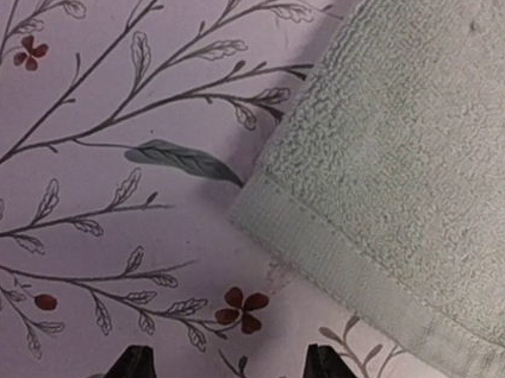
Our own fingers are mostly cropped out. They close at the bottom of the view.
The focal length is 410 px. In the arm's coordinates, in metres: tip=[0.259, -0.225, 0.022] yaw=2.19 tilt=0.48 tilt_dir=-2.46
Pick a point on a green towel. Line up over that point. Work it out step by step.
Green towel: pixel (431, 182)
Where the gripper would land: (232, 337)
Error right in the picture ≈ 0.060 m
Error up in the picture ≈ 0.046 m
Picture right, in the arm's axes = (cos(yaw), sin(yaw)) = (cos(2.19), sin(2.19)) = (-0.580, 0.814)
Picture up, in the arm's axes = (-sin(yaw), cos(yaw)) = (-0.814, -0.580)
Move = error right × picture right + error up × picture up = 0.060 × (-0.580, 0.814) + 0.046 × (-0.814, -0.580) = (-0.072, 0.022) m
Target = tip + move = (0.259, -0.225) + (-0.072, 0.022) = (0.187, -0.203) m
Distance to move = √((-0.072)² + 0.022²) = 0.075 m
Lined up before the move (within 0.02 m)? 0.075 ≥ 0.02, so no
